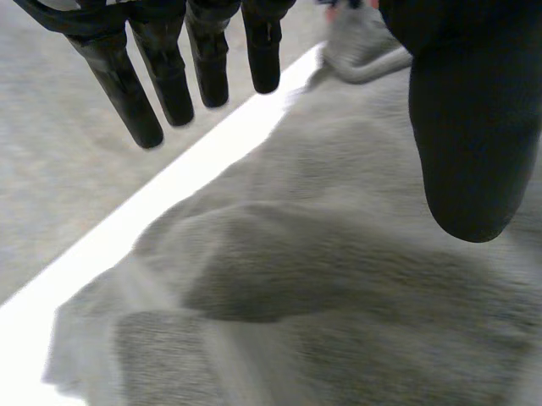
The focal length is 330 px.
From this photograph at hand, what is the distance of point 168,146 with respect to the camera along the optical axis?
0.70m

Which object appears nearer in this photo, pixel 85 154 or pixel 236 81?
pixel 85 154

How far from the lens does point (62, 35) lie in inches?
22.84

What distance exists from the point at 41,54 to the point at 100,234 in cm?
32.4

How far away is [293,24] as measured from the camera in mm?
877

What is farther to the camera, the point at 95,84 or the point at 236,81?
the point at 236,81

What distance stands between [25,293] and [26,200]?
156mm

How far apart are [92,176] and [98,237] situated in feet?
0.41

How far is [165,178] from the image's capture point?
0.64 meters

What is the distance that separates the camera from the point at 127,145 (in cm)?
65.6

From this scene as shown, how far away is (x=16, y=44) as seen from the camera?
544mm

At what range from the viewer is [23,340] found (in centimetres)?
36.2

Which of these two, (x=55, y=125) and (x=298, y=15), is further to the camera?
(x=298, y=15)

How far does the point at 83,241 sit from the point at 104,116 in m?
0.24

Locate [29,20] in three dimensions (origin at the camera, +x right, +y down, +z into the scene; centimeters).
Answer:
(-40.7, -31.1, 55.3)

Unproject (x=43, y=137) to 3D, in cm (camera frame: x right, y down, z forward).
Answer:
(-39.8, -12.0, 57.4)

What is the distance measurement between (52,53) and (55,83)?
0.165 ft

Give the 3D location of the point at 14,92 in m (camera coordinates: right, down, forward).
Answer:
(-0.426, -0.188, 0.546)

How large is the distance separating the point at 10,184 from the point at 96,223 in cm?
14.7

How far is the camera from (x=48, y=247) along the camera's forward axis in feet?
1.93

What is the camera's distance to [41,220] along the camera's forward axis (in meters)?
0.58
